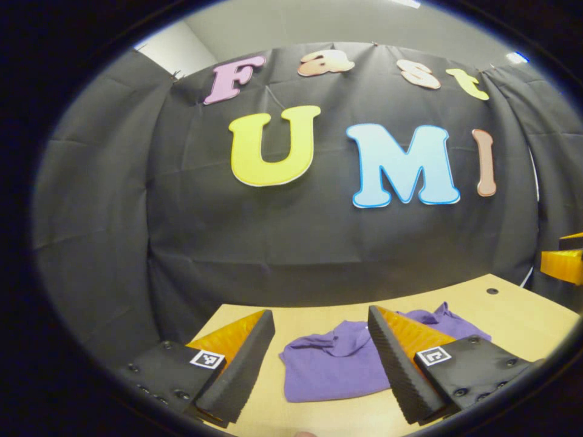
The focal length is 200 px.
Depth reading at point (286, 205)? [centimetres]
61.8 centimetres, roughly.
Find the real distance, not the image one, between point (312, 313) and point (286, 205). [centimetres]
About 41.9 centimetres apart.
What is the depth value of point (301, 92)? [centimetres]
Roughly 57.1 centimetres from the viewpoint.
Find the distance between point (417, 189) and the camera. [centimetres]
52.4 centimetres.
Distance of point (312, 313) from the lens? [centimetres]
Looks like 58.0 centimetres.
